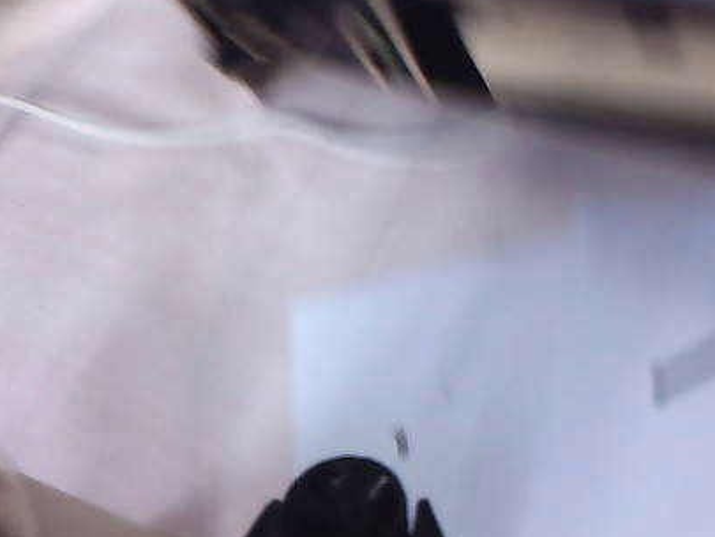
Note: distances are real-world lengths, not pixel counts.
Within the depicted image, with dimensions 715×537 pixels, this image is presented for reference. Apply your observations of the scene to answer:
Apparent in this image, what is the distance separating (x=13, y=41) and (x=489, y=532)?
0.373 metres

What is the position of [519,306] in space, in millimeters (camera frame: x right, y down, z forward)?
(55, 13, 271)

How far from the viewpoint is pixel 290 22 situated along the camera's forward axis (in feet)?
0.884

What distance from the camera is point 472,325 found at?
0.904 feet

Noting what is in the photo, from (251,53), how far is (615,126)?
15.6 cm

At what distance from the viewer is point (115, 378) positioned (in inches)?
12.96

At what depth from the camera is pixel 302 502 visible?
0.092 meters

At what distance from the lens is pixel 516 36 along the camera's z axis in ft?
0.768

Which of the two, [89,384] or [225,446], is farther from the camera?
[89,384]

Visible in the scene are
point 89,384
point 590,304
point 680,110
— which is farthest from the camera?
point 89,384

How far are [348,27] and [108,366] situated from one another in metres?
0.167

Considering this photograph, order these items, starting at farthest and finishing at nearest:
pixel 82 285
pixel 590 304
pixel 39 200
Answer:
pixel 39 200 > pixel 82 285 > pixel 590 304

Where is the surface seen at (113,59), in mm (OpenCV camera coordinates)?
(-124, -107, 417)

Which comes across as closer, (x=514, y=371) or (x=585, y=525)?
(x=585, y=525)

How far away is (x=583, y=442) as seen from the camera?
0.244 meters

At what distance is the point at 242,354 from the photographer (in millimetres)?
310

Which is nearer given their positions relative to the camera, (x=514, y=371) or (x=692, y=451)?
(x=692, y=451)

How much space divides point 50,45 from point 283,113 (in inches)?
6.56

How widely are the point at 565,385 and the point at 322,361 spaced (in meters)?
0.088

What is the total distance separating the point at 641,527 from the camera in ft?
0.747

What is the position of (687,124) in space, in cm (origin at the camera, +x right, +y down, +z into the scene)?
(10.0, -4.3, 23.3)

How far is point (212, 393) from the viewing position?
1.010 ft

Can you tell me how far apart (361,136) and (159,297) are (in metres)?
0.105
